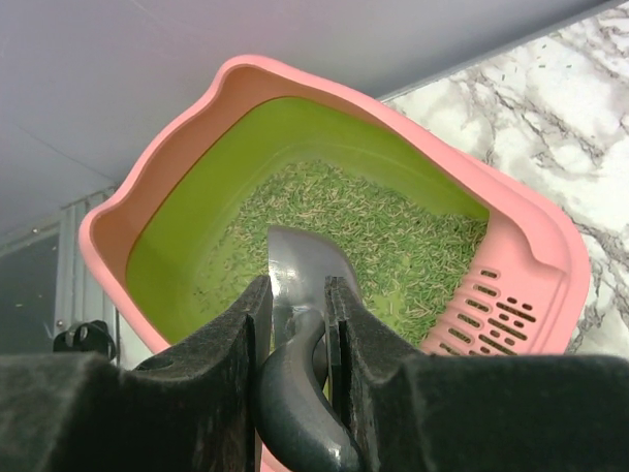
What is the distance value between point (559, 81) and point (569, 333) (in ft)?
0.965

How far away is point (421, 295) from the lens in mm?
372

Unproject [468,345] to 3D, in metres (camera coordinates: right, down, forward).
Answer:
(0.103, 0.073, 0.269)

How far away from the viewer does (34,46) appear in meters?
0.371

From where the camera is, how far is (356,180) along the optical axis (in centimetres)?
44.4

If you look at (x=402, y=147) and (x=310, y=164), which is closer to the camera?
(x=402, y=147)

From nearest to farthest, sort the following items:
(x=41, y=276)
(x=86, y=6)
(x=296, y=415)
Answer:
(x=296, y=415) → (x=86, y=6) → (x=41, y=276)

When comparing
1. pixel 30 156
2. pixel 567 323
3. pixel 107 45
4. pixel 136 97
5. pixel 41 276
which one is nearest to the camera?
pixel 567 323

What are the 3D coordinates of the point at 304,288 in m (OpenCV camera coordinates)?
(-0.004, 0.021, 0.163)

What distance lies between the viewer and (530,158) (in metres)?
0.399

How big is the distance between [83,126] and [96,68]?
8.7 centimetres

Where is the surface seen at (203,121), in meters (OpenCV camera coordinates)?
(-0.102, -0.106, 0.374)

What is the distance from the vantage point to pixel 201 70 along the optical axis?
0.432m

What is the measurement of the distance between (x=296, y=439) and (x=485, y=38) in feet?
1.717

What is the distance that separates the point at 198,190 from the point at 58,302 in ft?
0.840

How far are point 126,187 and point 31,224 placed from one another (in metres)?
0.352

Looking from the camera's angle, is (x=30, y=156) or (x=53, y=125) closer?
(x=53, y=125)

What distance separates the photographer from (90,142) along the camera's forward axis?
486 millimetres

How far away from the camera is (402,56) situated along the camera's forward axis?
0.473 meters

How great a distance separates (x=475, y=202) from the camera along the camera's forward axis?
1.082ft

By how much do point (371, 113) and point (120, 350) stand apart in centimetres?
38.0

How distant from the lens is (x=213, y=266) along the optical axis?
46.0 centimetres
